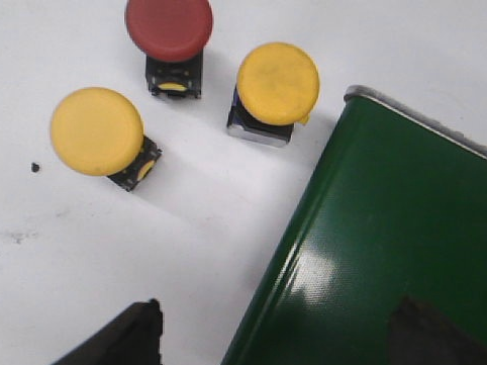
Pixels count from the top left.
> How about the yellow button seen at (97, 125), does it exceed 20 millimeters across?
yes
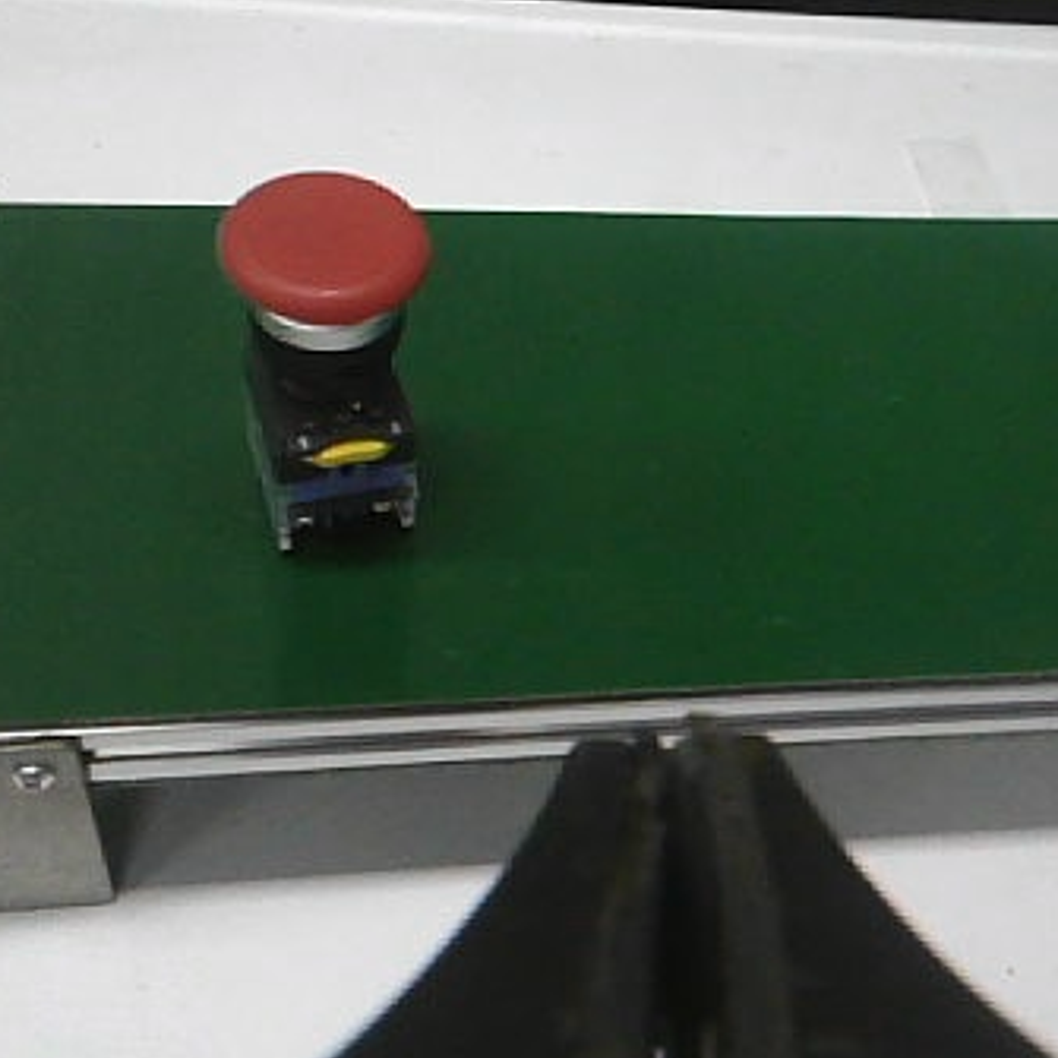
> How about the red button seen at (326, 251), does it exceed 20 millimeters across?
yes
